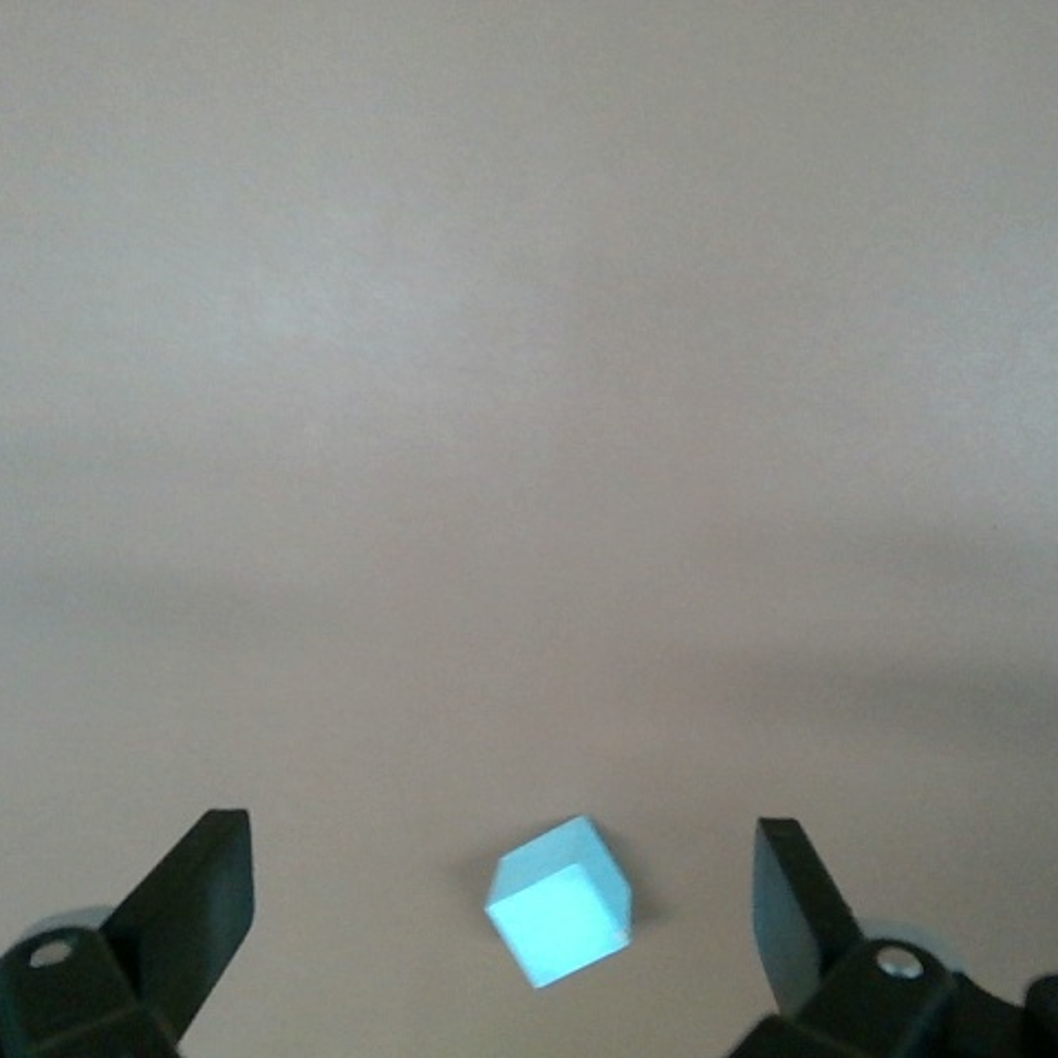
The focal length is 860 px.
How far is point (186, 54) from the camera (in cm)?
48.5
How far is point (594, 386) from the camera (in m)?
0.497
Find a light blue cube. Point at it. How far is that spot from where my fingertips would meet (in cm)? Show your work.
Where the fingertips would meet: at (504, 861), depth ~ 16.4 cm
Light blue cube: at (558, 900), depth ~ 48.4 cm
Forward = object depth - fingertip depth = 48.4 - 16.4 = 32.0 cm
Right of the fingertips ~ 1.1 cm
Down from the fingertips ~ 14.4 cm
Distance = sqrt(forward**2 + right**2 + down**2) = sqrt(32.0**2 + 1.1**2 + 14.4**2) = 35.1 cm
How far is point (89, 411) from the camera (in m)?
0.523
